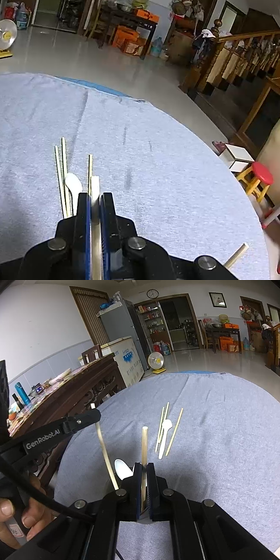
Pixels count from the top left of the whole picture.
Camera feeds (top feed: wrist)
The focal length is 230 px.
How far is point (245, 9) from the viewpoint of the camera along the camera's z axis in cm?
476.1

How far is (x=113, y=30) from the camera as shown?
154.62 inches

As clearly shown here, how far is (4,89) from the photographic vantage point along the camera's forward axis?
0.51 m

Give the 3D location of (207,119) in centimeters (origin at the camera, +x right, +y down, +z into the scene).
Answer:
(87.7, -26.0, 285.0)

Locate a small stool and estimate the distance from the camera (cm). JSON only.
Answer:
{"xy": [258, 180], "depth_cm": 169.5}

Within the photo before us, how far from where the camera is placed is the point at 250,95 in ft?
9.86

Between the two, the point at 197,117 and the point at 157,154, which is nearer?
the point at 157,154

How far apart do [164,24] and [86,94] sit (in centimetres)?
453.5

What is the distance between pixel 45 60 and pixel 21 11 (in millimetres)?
1701

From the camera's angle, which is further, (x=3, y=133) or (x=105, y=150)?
(x=105, y=150)

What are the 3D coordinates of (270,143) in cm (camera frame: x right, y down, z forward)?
(117.5, 3.1, 178.6)

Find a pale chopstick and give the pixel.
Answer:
(97, 257)

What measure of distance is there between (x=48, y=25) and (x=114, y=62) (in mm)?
1902

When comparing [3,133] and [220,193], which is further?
[220,193]

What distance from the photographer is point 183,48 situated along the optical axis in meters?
4.58

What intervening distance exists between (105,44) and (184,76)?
1610 mm

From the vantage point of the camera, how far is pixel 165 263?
71mm

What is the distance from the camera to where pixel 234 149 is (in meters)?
1.85

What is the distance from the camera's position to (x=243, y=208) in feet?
1.70
